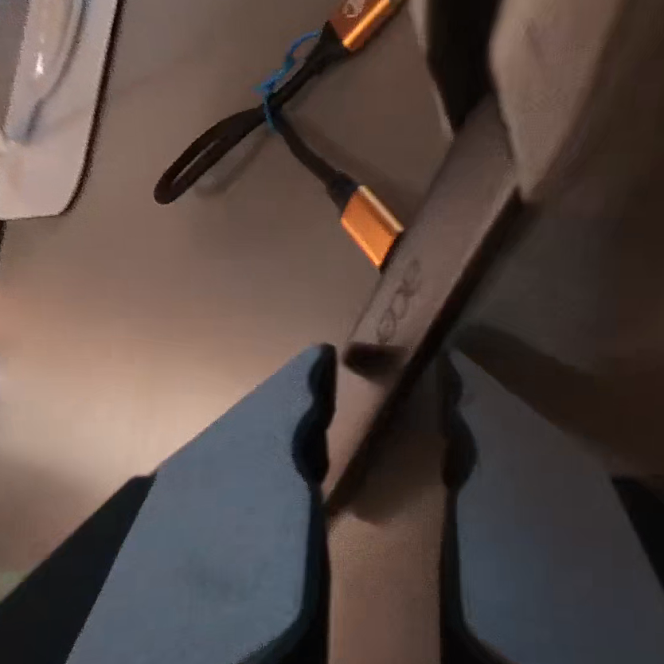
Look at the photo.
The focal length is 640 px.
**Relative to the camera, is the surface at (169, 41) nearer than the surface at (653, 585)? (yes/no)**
no

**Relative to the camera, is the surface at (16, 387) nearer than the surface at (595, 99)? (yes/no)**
no

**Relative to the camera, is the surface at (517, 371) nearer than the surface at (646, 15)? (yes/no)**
no

